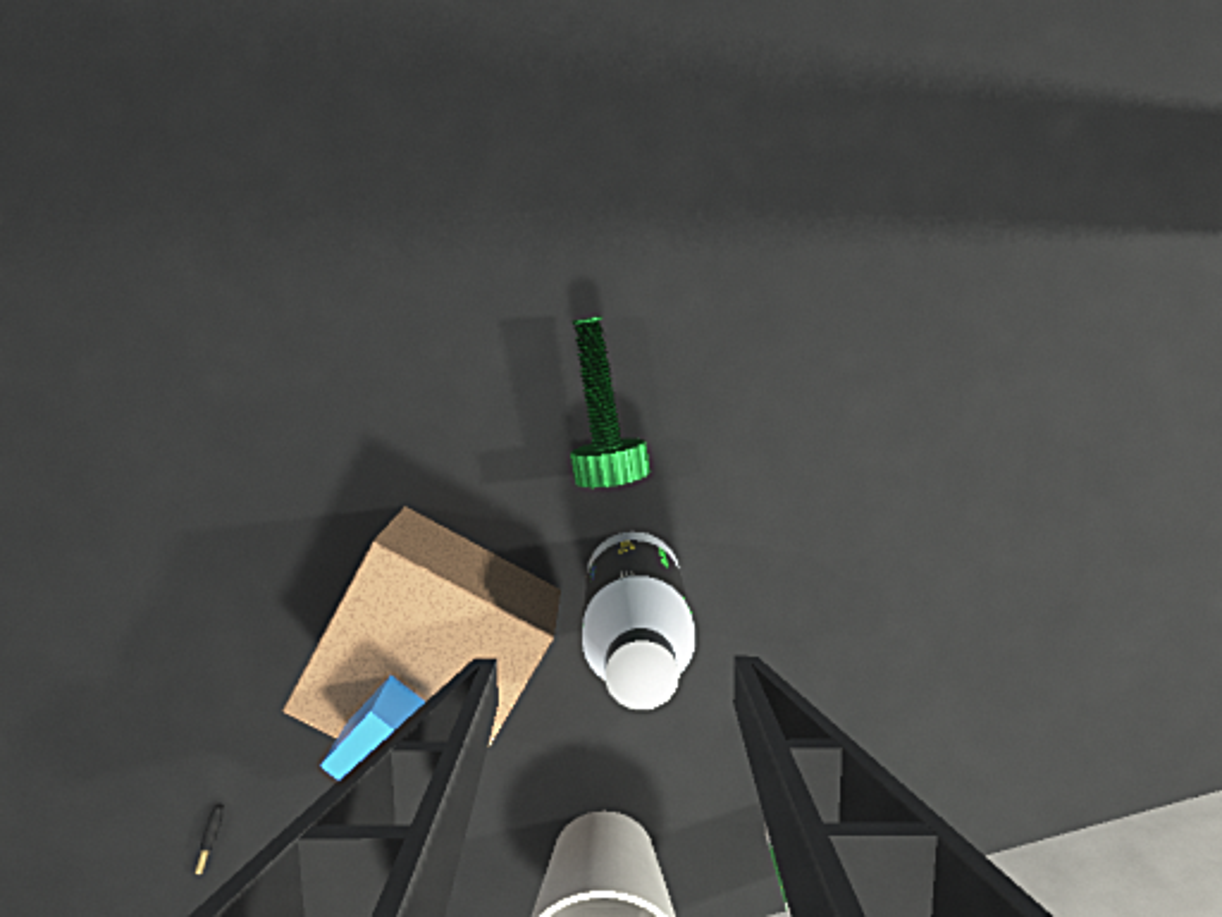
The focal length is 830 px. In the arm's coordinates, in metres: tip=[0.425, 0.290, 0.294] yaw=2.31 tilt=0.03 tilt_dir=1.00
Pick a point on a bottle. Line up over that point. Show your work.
Bottle: at (636, 619)
Going straight down, the gripper lands at: (609, 388)
Error right in the image ≈ 0.011 m
Error up in the image ≈ -0.089 m
Image right, in the arm's axes = (cos(yaw), sin(yaw)) = (cos(2.31), sin(2.31)) = (-0.674, 0.739)
Image up, in the arm's axes = (-sin(yaw), cos(yaw)) = (-0.739, -0.674)
Move = error right × image right + error up × image up = 0.011 × (-0.674, 0.739) + (-0.089) × (-0.739, -0.674) = (0.058, 0.068) m
New position = tip + move = (0.425, 0.290) + (0.058, 0.068) = (0.483, 0.358) m
Distance to move = √(0.058² + 0.068²) = 0.089 m
Already lined up (within 0.02 m)? 0.089 ≥ 0.02, so no
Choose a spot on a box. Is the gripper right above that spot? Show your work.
Box: at (426, 624)
Going straight down, the gripper lands at: (609, 388)
Error right in the image ≈ -0.087 m
Error up in the image ≈ -0.106 m
Image right, in the arm's axes = (cos(yaw), sin(yaw)) = (cos(2.31), sin(2.31)) = (-0.674, 0.739)
Image up, in the arm's axes = (-sin(yaw), cos(yaw)) = (-0.739, -0.674)
Move = error right × image right + error up × image up = -0.087 × (-0.674, 0.739) + (-0.106) × (-0.739, -0.674) = (0.137, 0.007) m
New position = tip + move = (0.425, 0.290) + (0.137, 0.007) = (0.562, 0.297) m
Distance to move = √(0.137² + 0.007²) = 0.137 m
Lined up (within 0.02 m)? 0.137 ≥ 0.02, so no
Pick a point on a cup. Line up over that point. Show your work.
Cup: at (602, 870)
Going straight down, the gripper lands at: (609, 388)
Error right in the image ≈ -0.005 m
Error up in the image ≈ -0.240 m
Image right, in the arm's axes = (cos(yaw), sin(yaw)) = (cos(2.31), sin(2.31)) = (-0.674, 0.739)
Image up, in the arm's axes = (-sin(yaw), cos(yaw)) = (-0.739, -0.674)
Move = error right × image right + error up × image up = -0.005 × (-0.674, 0.739) + (-0.240) × (-0.739, -0.674) = (0.181, 0.158) m
New position = tip + move = (0.425, 0.290) + (0.181, 0.158) = (0.606, 0.448) m
Distance to move = √(0.181² + 0.158²) = 0.240 m
Already lined up (within 0.02 m)? 0.240 ≥ 0.02, so no
